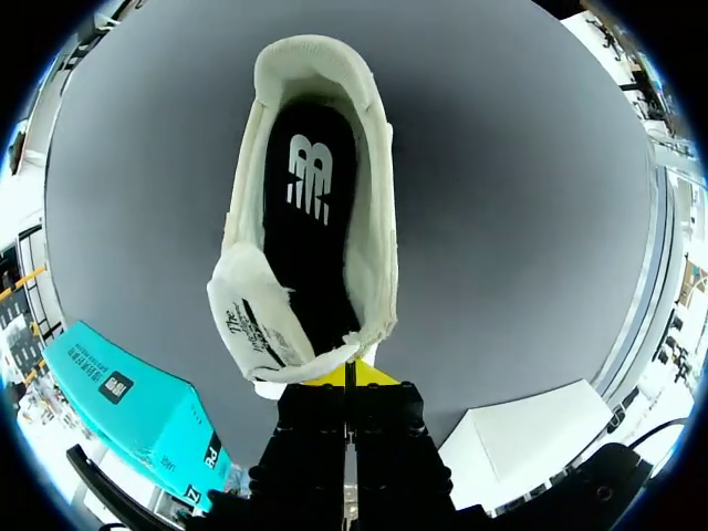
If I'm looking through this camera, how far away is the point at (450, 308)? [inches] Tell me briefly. Along the camera's viewing axis, the point at (450, 308) is 8.5 in out.
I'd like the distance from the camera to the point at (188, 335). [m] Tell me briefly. The point at (188, 335) sits 0.227 m from the camera.
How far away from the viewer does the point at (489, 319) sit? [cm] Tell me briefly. The point at (489, 319) is at a depth of 22.2 cm.
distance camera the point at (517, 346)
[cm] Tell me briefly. From the lens, the point at (517, 346) is about 23.7 cm away.
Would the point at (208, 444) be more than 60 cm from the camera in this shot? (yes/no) no
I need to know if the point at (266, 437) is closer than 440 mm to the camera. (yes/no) yes
